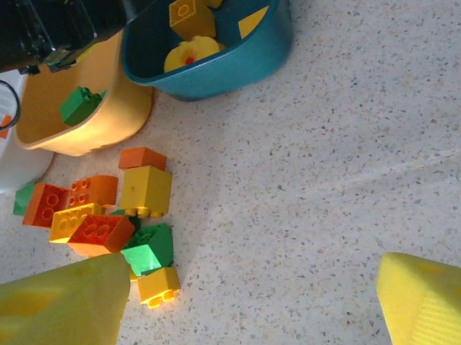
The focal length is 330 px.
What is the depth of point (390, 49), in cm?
26.0
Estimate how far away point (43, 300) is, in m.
0.069
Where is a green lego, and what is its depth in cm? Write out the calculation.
Pixel: (80, 104)
Edges: (64, 123), (90, 91)
Span in pixels = sqrt((90 - 64)^2 + (123 - 91)^2) = 41 px
Physical span ≈ 4.8 cm
Distance from the camera = focal length * physical span / span in pixels = 330 * 4.8 / 41 = 38.6 cm
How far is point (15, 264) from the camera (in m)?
0.394
